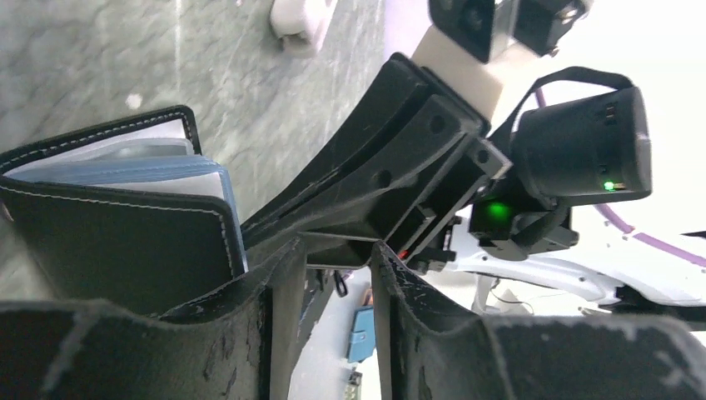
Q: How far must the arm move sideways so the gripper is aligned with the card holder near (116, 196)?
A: 0.059 meters to the left.
